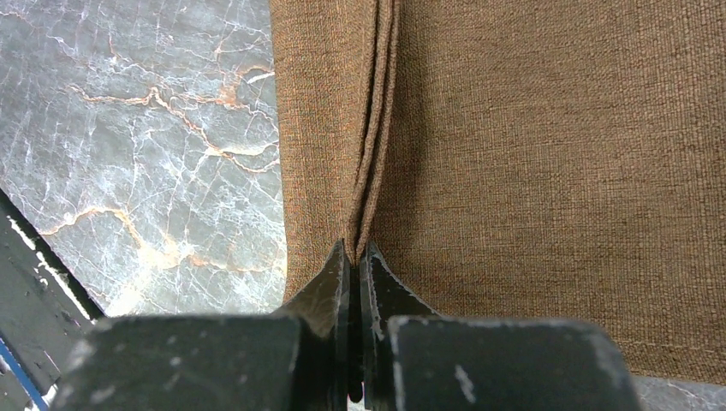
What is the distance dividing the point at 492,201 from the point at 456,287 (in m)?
0.04

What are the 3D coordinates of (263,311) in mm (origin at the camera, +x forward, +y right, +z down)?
(171, -45, 48)

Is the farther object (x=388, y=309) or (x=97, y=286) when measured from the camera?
(x=97, y=286)

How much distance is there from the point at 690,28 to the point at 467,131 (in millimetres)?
74

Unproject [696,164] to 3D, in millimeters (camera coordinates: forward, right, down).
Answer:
(115, 105, -13)

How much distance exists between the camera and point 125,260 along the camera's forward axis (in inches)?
7.68

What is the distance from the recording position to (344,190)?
146 mm

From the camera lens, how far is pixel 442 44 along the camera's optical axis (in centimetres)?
13.7

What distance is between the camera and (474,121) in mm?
135

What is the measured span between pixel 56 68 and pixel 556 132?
0.26 m

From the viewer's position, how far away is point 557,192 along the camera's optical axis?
128mm

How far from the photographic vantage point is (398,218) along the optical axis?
0.14m

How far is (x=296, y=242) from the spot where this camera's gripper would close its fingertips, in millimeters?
26

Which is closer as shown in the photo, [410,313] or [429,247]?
[410,313]

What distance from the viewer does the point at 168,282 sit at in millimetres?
187

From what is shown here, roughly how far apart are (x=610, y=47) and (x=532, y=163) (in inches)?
1.77

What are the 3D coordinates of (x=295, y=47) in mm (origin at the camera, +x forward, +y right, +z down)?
(154, -27, -66)

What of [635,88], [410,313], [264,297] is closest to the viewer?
[410,313]

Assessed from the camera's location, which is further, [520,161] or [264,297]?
[264,297]

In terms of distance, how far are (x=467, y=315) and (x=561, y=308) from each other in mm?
33

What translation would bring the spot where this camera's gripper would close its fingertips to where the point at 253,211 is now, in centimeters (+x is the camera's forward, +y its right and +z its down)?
(2.3, -4.8, -1.5)

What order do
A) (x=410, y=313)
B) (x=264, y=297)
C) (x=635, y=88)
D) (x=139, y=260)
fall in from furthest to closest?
1. (x=139, y=260)
2. (x=264, y=297)
3. (x=635, y=88)
4. (x=410, y=313)

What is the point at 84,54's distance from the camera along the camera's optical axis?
20.6cm

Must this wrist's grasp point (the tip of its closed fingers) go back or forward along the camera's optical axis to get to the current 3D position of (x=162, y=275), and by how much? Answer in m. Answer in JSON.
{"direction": "forward", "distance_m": 0.038}

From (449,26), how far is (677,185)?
0.09 metres

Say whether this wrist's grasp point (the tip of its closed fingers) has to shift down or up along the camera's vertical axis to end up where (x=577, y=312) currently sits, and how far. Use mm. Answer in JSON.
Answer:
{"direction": "down", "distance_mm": 20}

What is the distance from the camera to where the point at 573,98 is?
0.12 metres
